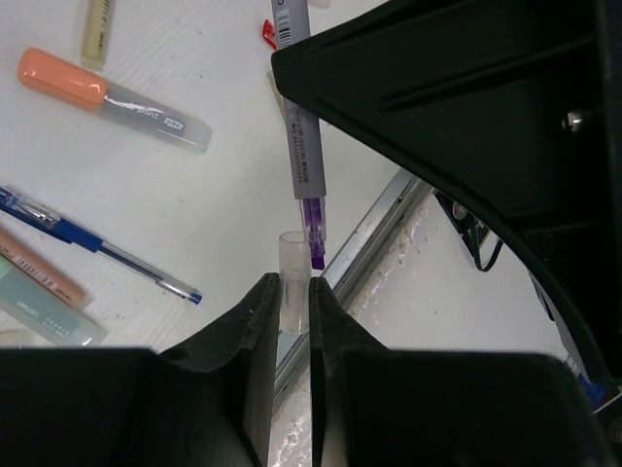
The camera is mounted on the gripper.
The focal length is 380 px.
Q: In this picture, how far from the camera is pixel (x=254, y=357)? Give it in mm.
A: Looks like 78 millimetres.
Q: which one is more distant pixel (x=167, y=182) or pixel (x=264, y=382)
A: The farther one is pixel (x=167, y=182).
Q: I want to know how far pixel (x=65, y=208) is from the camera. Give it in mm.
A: I'd estimate 248 millimetres.
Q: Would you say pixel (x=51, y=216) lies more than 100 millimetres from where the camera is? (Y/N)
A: Y.
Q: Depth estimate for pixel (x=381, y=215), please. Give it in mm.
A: It's about 406 millimetres away.
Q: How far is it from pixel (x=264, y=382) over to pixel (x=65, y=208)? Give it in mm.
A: Approximately 218 millimetres.
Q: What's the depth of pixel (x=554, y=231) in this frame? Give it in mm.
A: I'd say 88 millimetres.
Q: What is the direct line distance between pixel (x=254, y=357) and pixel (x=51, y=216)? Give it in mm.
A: Around 225 millimetres.
